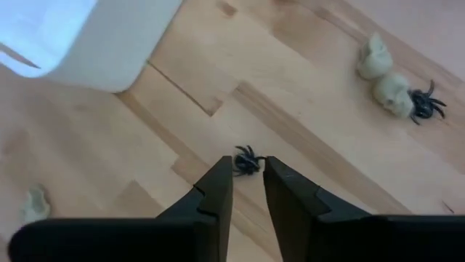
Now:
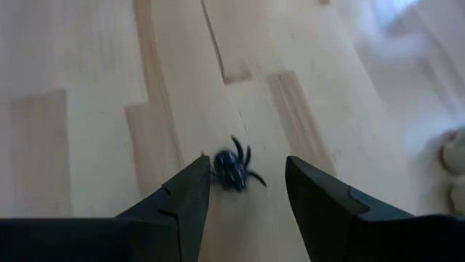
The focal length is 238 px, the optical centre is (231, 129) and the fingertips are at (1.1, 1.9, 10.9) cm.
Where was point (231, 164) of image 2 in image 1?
[245, 160]
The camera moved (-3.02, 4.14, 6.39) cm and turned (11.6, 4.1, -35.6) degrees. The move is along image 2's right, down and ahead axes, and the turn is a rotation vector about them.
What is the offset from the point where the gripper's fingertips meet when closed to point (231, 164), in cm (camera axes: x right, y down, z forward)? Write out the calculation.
In image 1: (245, 160)
Lens distortion: small
Without the rotation = (245, 160) rotated by (-11.6, -4.1, 35.6) degrees = (193, 205)
Shift in y = 205 - 164 = 41 px
Pixels from centre = 205 - 129 = 76 px
Depth = (focal length * move down - pixels from centre * move ahead) / shift = (238 * 4.14 - 76 * 6.39) / 41 = (985.32 - 485.64) / 41 = 499.68 / 41 = 12.2 cm
Right of the camera = (x - centre x) * depth / focal length = (231 - 231) * 12.2 / 238 = 0.0 cm
Down from the camera = (y - centre y) * depth / focal length = (164 - 129) * 12.2 / 238 = 1.8 cm
From the fingertips = (right, down, depth) - fingertips = (0.0, 1.8, 12.2) - (1.1, 1.9, 10.9) = (-1.1, -0.1, 1.3) cm
Between the fingers? maybe
